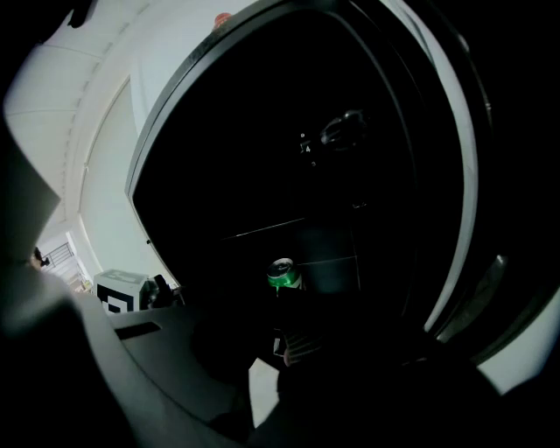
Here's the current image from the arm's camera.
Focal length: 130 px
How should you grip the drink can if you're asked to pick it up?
Gently around its sides, keeping it upright
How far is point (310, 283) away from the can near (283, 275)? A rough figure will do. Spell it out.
twenty-four centimetres
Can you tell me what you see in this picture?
A dim, wide-angle view shows a can with some green on it in front of a large dark area, with a black-and-white patterned box and pale walls off to the left.
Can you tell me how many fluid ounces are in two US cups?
Two US cups hold 16 US fluid ounces.
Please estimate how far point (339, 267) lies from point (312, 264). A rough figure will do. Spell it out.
eight centimetres
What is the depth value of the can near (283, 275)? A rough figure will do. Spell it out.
twenty-two centimetres
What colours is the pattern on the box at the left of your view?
Black and white
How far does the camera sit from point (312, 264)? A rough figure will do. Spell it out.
thirty-nine centimetres
